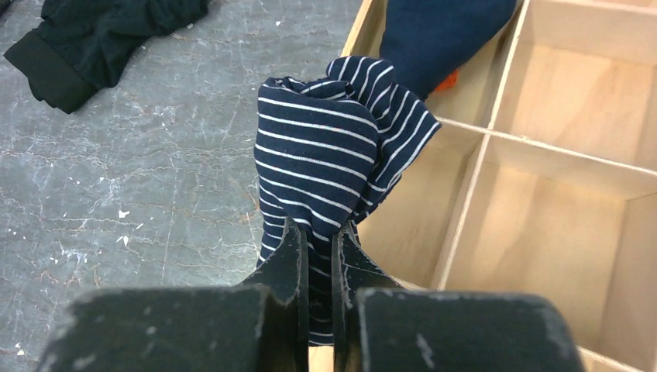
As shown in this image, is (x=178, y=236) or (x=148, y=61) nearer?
(x=178, y=236)

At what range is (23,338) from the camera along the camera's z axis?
0.955 ft

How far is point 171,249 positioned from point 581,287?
31.0 cm

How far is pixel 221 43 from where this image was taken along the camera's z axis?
0.33 meters

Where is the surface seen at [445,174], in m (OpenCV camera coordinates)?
(0.091, -0.009, 0.256)

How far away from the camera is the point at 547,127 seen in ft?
0.83

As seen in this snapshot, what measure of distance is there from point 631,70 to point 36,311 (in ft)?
1.74

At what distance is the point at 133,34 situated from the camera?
0.33m

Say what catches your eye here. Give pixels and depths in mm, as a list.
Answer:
- tray (464, 201): 206 mm
- striped briefs (325, 147): 126 mm

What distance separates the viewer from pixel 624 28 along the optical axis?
9.06 inches

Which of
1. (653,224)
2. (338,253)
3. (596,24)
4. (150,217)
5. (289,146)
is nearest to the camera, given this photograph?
(338,253)

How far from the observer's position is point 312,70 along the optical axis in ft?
1.00

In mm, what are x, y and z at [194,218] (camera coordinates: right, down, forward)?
(-114, 27, 290)

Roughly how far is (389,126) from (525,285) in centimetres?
16.9

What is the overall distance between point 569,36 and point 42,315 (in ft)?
1.62

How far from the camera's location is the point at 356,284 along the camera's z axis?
0.08 m

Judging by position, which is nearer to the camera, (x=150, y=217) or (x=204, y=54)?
(x=150, y=217)

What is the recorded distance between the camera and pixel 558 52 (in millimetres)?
264
